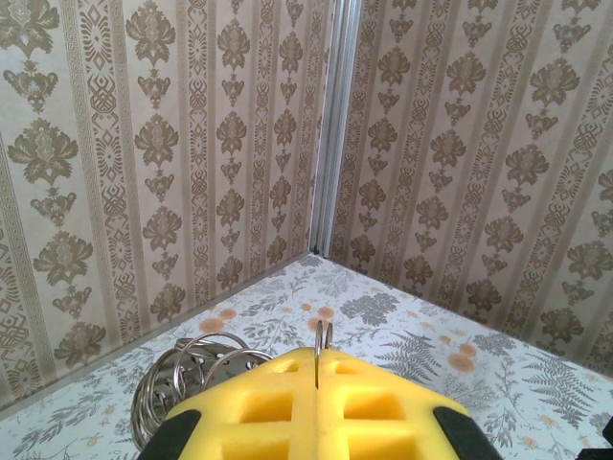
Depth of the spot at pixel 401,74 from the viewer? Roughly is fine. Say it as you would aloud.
Seven hundred thirty-five millimetres
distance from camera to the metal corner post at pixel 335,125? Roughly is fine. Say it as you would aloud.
Eight hundred thirty-two millimetres
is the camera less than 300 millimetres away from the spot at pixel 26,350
No
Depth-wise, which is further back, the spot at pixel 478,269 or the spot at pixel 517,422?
The spot at pixel 478,269
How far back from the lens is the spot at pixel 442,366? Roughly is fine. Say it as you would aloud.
Five hundred eighty-four millimetres
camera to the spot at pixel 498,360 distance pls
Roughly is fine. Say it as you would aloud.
Six hundred nine millimetres
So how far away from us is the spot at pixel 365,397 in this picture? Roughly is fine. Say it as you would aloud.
Seventy-one millimetres
